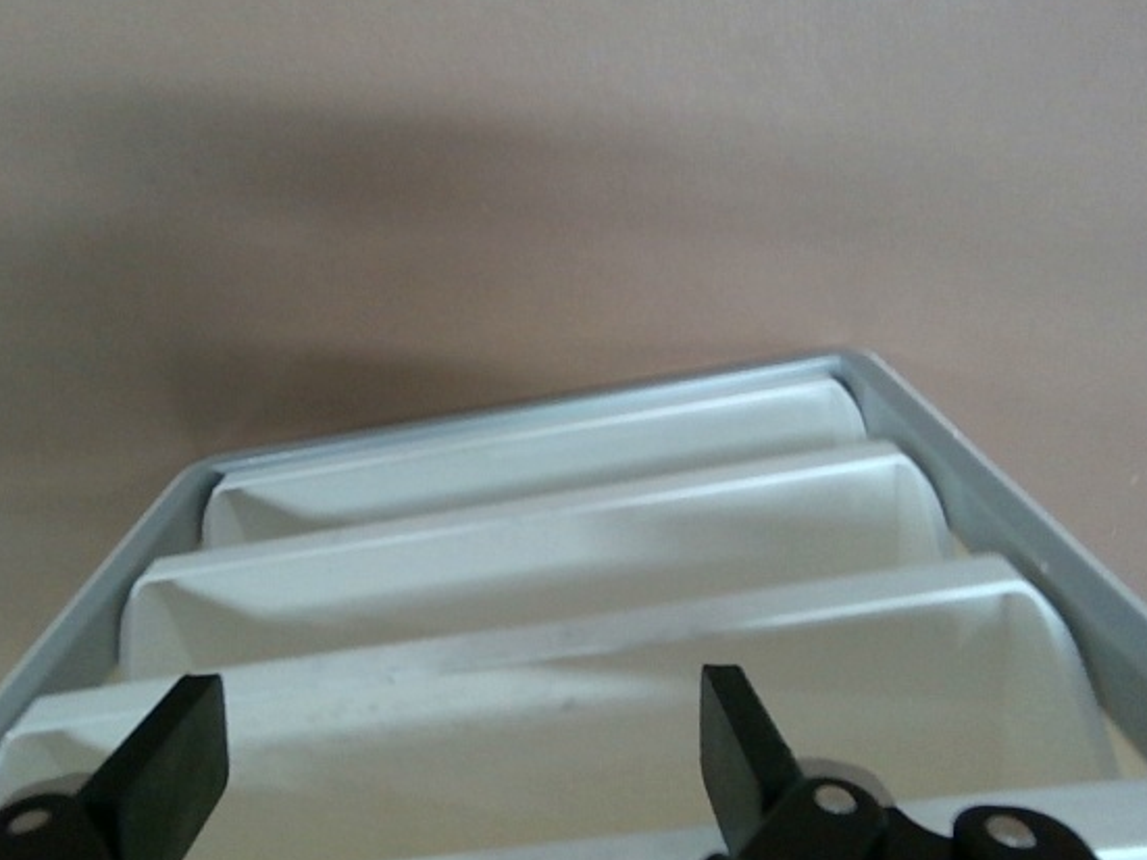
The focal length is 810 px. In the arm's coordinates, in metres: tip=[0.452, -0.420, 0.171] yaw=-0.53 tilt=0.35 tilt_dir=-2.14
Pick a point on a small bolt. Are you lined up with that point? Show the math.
Small bolt: at (1004, 829)
Spot straight below the gripper: (497, 350)
Offset right in the picture ≈ 0.069 m
Offset up in the picture ≈ 0.036 m (measured parallel to the ground, though from here the point appears below the landing spot)
Picture right, in the arm's axes = (cos(yaw), sin(yaw)) = (cos(-0.53), sin(-0.53)) = (0.863, -0.506)
Picture up, in the arm's axes = (-sin(yaw), cos(yaw)) = (0.506, 0.863)
Move = offset right × picture right + offset up × picture up = 0.069 × (0.863, -0.506) + 0.036 × (0.506, 0.863) = (0.078, -0.004) m
Target = tip + move = (0.452, -0.420) + (0.078, -0.004) = (0.530, -0.424) m
Length of the move = √(0.078² + (-0.004)²) = 0.078 m
Lined up (within 0.02 m)? 0.078 ≥ 0.02, so no
